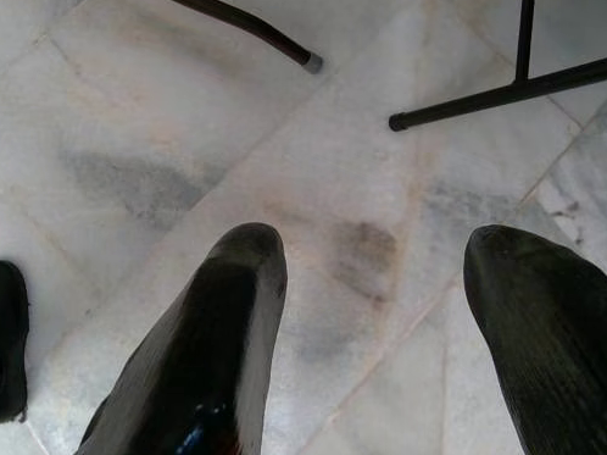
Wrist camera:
How far back from the lens is the tiled floor at (278, 138) (centimetres)? 67.6 centimetres
Point (55, 96) — depth (centimetres)? 66.1 centimetres
Give me the range from the camera to point (363, 77). Give it in centimetres. 69.3 centimetres
How far do you reckon point (55, 96) is from the tiled floor at (278, 138) (centimetres)? 30.9 centimetres
How far is point (354, 68) from me, looking through this camera (centimetres)? 69.3 centimetres
Give me the depth of point (294, 176). Give it in centimetres. 67.4 centimetres
Estimate the distance that separates point (211, 154) and point (354, 68). Give it in centimetres. 23.5 centimetres
